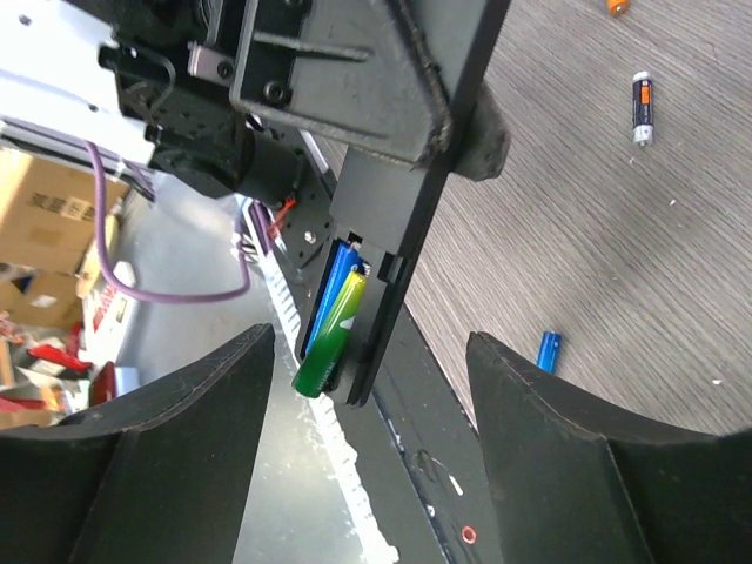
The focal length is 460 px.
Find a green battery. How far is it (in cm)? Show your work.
Position in the image: (324, 353)
Edge pixels: (303, 393), (365, 277)
Size in pixels = √((365 - 303)² + (393 - 277)²) = 132 px
Actual size ≈ 4.3 cm
Distance = focal length · actual size / size in pixels = 460 · 4.3 / 132 = 15.0 cm
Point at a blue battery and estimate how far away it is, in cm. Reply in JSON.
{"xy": [348, 261], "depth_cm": 14.7}
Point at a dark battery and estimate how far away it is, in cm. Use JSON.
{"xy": [643, 81], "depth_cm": 25.7}
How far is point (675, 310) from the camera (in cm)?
23.5
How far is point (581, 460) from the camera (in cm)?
6.6
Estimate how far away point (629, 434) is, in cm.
6.5
